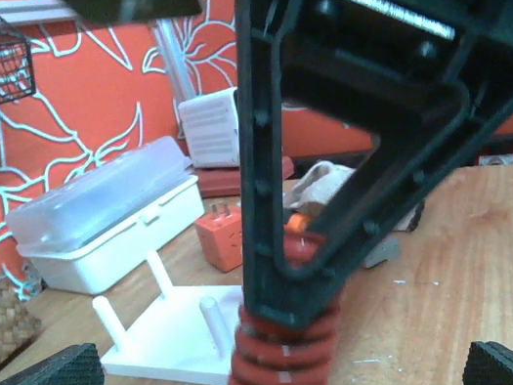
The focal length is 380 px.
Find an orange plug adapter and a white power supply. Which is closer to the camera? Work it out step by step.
Orange plug adapter: pixel (219, 230), depth ≈ 46.1 cm
White power supply: pixel (208, 115), depth ≈ 73.3 cm
Compare the depths: 46.1 < 73.3
Closer: orange plug adapter
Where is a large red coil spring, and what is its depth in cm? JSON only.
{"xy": [279, 364], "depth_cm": 9.6}
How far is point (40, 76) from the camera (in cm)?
62.4
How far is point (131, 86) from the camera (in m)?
0.77
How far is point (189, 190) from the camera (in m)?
0.65
